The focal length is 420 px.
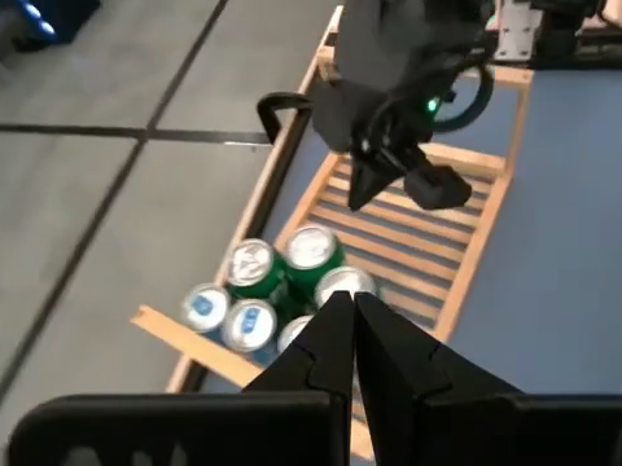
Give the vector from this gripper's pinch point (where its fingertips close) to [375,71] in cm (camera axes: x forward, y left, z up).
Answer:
(18.6, -3.5, 13.4)

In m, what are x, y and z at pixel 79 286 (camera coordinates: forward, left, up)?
(1.853, 1.027, -0.239)

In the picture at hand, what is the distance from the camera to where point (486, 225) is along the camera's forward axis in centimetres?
51.9

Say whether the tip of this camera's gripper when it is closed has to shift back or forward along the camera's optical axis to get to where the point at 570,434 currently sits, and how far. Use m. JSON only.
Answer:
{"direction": "back", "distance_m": 0.074}

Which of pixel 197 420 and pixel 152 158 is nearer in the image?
pixel 197 420

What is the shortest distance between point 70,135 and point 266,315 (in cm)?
260.6

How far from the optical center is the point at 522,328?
461 millimetres

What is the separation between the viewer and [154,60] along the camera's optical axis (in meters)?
2.678

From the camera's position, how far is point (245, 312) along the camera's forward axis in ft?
1.242

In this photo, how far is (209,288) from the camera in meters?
0.416

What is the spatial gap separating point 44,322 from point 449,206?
1.970m

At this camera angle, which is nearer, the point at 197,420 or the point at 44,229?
the point at 197,420

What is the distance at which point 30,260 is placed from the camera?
6.641 feet

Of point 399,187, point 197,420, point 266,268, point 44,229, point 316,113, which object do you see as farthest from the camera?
point 44,229

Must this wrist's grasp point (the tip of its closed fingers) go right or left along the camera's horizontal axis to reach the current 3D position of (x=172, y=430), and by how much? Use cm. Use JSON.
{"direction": "left", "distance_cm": 2.2}

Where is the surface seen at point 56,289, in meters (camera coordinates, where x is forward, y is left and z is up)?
(1.883, 1.151, -0.255)

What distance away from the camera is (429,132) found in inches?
14.45

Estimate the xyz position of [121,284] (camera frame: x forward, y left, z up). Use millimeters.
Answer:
(1794, 814, -220)

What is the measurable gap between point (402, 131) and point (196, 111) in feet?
6.993

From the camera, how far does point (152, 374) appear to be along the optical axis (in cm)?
151.9

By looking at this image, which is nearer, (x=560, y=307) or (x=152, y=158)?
(x=560, y=307)

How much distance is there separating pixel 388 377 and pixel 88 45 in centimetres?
360.9

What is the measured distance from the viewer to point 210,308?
0.399m

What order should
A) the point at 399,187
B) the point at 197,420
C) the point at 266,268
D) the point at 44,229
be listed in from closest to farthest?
the point at 197,420 < the point at 266,268 < the point at 399,187 < the point at 44,229

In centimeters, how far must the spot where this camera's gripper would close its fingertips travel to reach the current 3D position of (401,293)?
42.7

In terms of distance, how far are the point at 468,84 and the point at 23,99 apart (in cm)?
320.2

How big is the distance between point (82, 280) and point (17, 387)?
484mm
